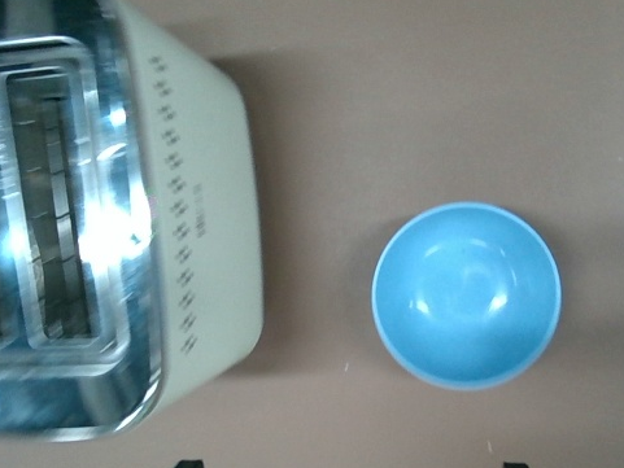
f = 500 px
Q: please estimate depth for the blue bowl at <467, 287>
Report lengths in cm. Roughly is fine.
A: About 39 cm.
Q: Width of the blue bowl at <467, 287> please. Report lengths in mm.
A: About 136 mm.
